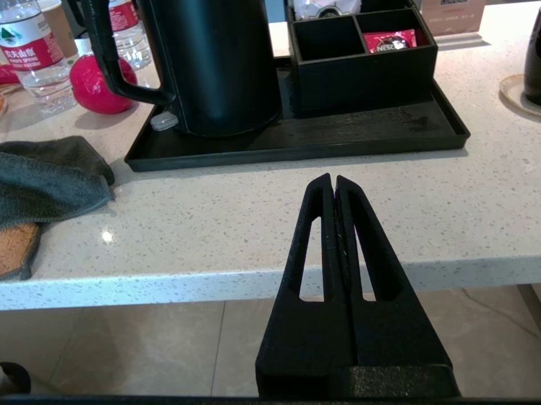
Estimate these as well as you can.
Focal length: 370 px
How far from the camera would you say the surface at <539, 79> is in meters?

0.381

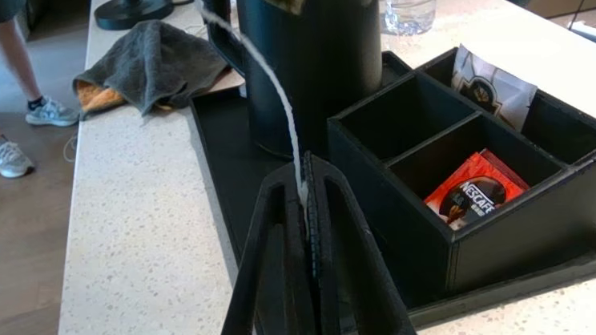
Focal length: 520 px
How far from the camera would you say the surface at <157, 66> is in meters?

0.629

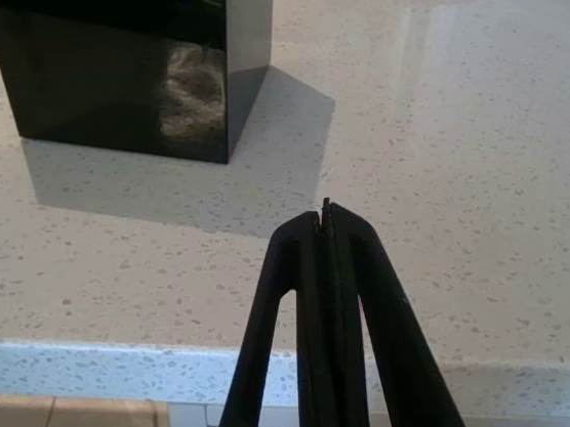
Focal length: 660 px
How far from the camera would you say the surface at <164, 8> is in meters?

0.324

